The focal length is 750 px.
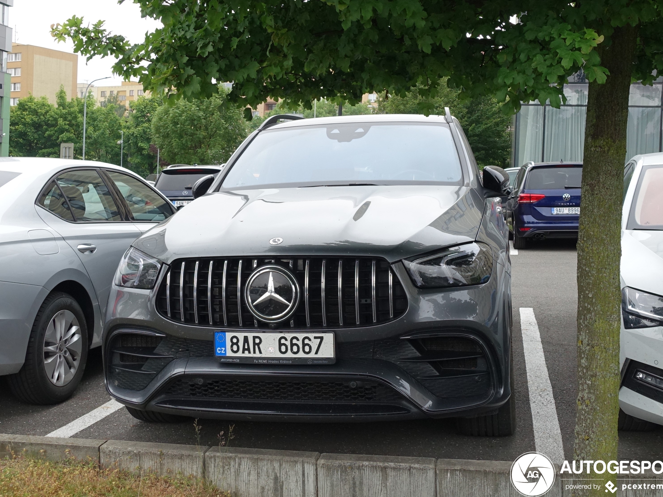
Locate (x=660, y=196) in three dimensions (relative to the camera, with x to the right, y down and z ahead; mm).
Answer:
(2054, -327, 4716)

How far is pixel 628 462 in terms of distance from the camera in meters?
3.33

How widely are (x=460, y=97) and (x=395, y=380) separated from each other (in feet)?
3.90

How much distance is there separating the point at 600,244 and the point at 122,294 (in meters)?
2.16

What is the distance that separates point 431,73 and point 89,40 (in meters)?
1.50

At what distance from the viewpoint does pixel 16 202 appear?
4376 millimetres

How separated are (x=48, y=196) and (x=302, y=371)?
2.39m

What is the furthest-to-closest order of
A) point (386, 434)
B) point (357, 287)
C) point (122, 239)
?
point (122, 239) > point (386, 434) > point (357, 287)

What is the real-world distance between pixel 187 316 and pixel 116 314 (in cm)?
40

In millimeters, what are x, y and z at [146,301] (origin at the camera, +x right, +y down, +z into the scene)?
(-850, 243, 3449)

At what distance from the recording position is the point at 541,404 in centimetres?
442

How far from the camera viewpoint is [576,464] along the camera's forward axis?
9.09 feet

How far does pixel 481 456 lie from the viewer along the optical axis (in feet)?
11.8

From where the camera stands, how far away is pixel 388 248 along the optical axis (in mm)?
3232

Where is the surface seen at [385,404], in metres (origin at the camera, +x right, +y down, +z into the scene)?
(0.23, 0.66, 3.20)

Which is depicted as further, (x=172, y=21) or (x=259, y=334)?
(x=259, y=334)

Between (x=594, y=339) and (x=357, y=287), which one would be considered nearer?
(x=594, y=339)

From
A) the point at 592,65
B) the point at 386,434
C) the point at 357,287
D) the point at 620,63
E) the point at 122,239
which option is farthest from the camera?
the point at 122,239

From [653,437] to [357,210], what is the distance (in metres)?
1.89

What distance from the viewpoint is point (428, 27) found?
240 cm

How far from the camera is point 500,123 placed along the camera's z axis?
1528 inches

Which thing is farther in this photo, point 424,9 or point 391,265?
point 391,265

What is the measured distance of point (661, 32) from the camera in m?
2.80
